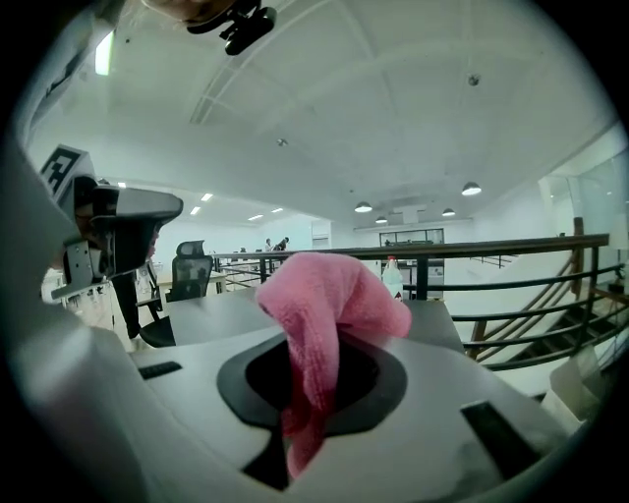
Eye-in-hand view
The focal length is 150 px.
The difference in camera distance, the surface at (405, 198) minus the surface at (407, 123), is 10.9 ft.
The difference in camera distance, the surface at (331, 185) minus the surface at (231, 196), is 6.4 ft.
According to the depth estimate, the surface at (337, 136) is 9.3 ft from the camera.
